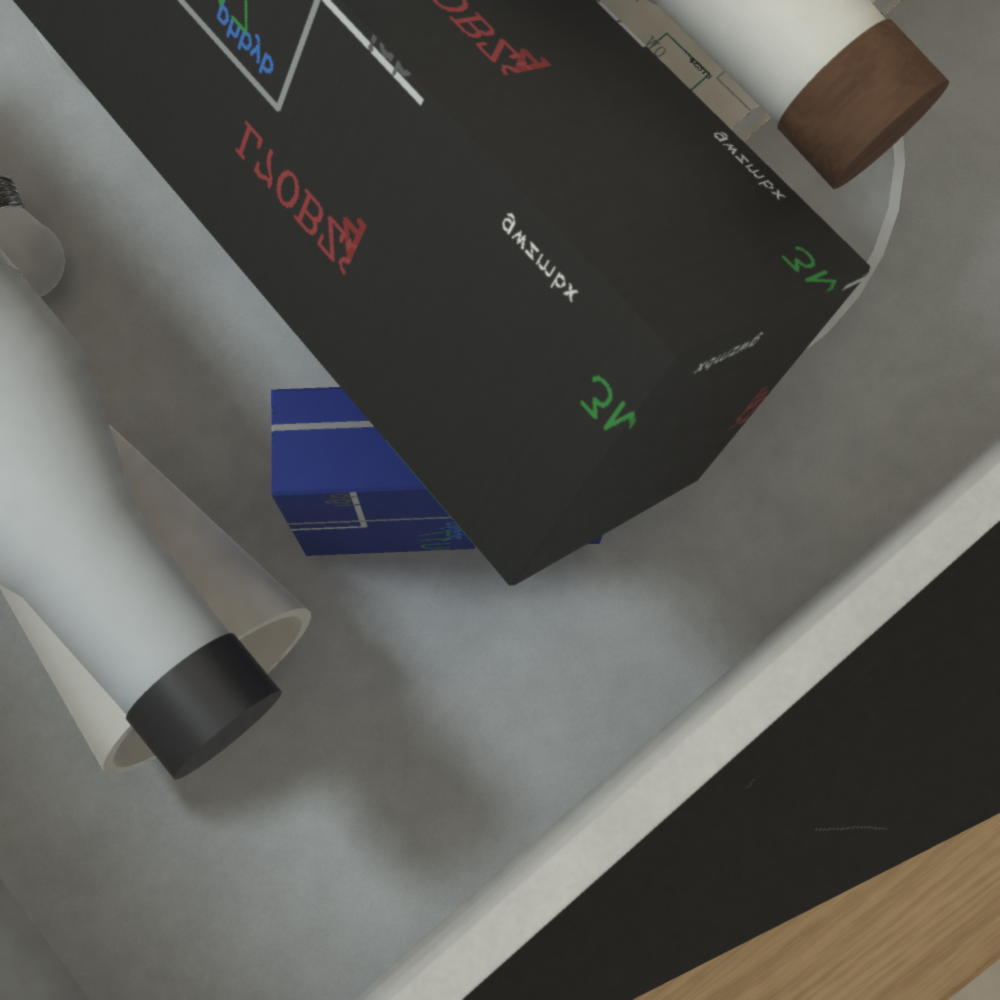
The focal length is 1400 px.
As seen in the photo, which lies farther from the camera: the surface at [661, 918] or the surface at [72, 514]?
the surface at [661, 918]
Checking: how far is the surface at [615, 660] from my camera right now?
39.8 centimetres
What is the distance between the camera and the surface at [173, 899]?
38.0 centimetres
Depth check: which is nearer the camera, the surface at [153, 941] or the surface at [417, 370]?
the surface at [417, 370]
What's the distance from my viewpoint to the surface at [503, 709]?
39.4 centimetres
